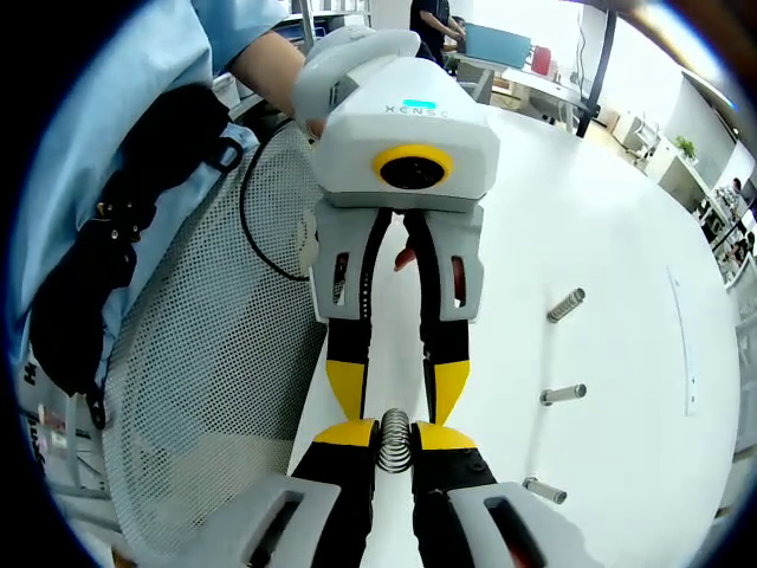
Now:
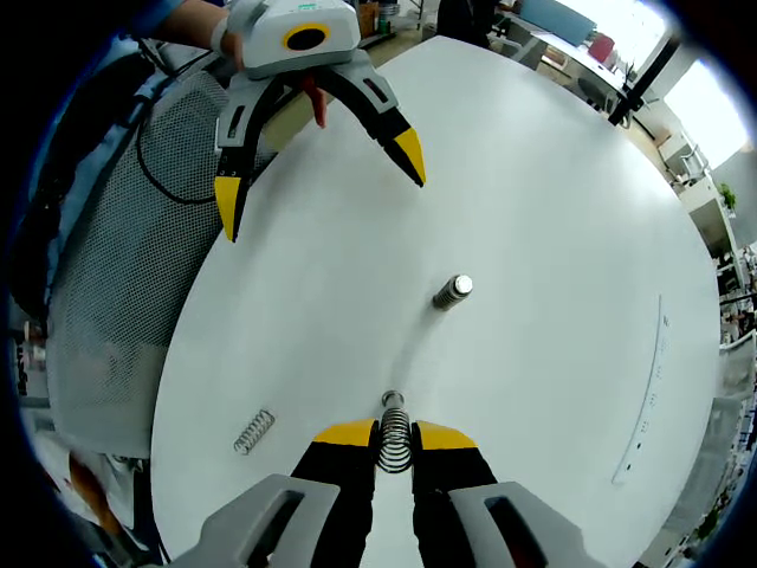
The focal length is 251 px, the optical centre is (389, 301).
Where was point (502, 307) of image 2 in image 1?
[583, 309]
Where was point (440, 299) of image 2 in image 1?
[559, 311]
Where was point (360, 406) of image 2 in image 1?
[527, 412]
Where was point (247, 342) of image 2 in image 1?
[414, 395]
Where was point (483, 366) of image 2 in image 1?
[588, 352]
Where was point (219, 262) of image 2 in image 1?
hidden
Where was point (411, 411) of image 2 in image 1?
[559, 401]
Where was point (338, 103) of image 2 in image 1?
hidden
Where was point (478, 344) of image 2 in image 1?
[580, 339]
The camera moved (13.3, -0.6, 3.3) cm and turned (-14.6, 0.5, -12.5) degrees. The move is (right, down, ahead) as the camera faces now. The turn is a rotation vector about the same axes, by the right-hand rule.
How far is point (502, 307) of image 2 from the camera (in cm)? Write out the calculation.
Same point in image 1: (583, 309)
Lens distortion: too large to triangulate
Depth ≈ 20.8 cm
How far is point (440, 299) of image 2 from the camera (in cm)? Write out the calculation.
Same point in image 1: (559, 311)
Lens distortion: too large to triangulate
Depth ≈ 19.1 cm
